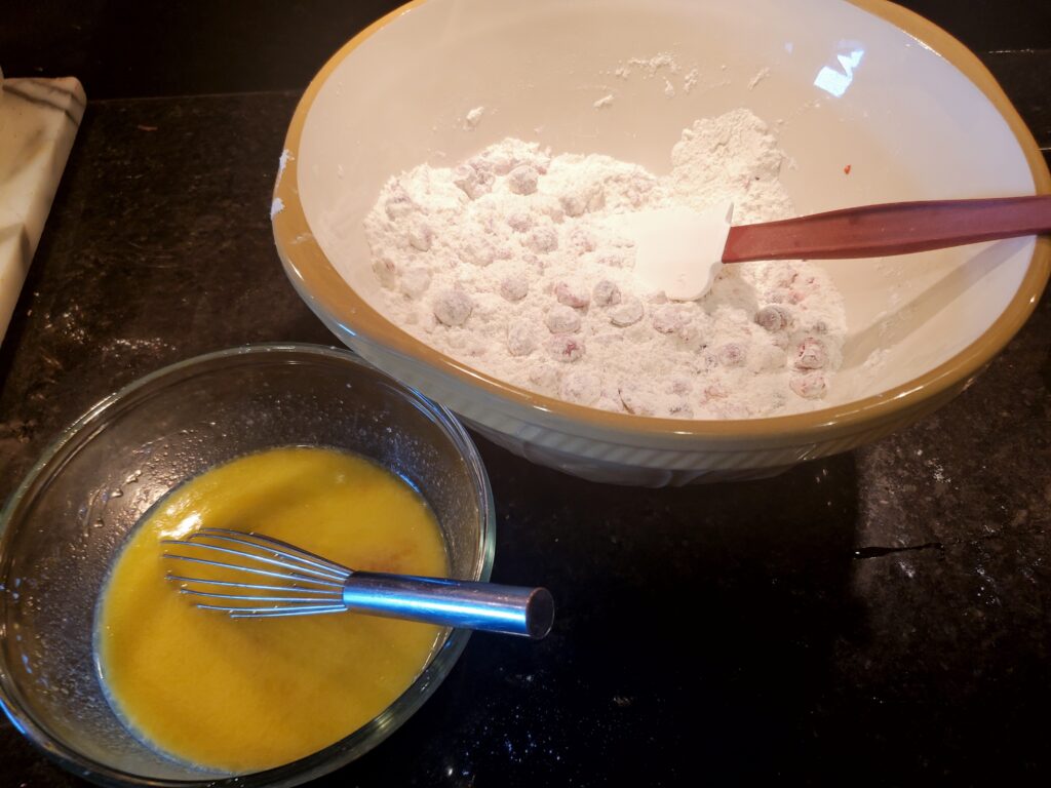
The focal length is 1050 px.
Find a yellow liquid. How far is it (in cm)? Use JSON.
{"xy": [266, 659], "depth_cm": 38.7}
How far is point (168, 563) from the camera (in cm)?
41.1
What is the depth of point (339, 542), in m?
0.418
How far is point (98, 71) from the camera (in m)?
0.624
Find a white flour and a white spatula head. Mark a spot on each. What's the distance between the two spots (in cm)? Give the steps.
White flour: pixel (577, 292), depth ≈ 46.7 cm
White spatula head: pixel (679, 248), depth ≈ 47.9 cm
Difference across the image ≈ 5.2 cm
Depth difference = 47.9 − 46.7 = 1.2 cm
Distance = √(difference across the image² + depth difference²) = √(5.2² + 1.2²) = 5.3 cm
